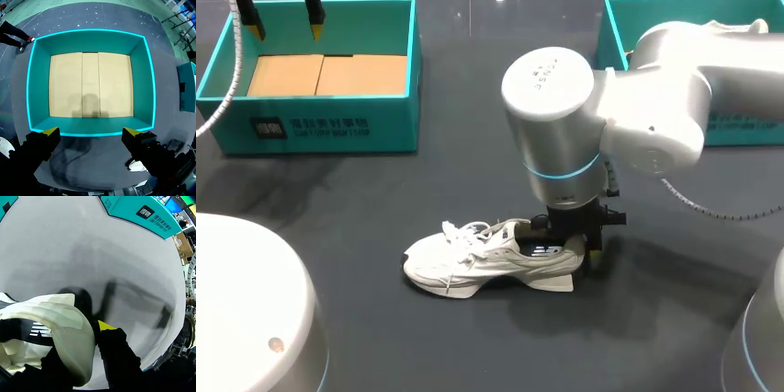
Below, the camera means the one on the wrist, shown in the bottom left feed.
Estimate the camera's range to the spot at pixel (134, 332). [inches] 7.8 in
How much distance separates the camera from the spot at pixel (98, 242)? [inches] 6.7 in
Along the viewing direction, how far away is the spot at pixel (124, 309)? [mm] 187 mm
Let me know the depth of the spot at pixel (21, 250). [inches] 4.5 in
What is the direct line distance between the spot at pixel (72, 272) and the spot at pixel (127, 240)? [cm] 17.5 cm
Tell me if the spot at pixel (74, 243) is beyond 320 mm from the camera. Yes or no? no
